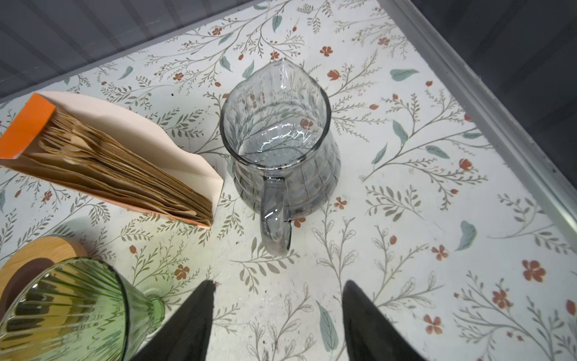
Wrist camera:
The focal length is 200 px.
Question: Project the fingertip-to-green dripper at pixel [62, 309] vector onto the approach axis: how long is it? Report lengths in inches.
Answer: approximately 1.4 inches

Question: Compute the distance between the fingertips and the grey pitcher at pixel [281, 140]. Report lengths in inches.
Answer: approximately 6.7 inches

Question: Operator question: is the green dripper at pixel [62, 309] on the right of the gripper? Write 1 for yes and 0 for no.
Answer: 0

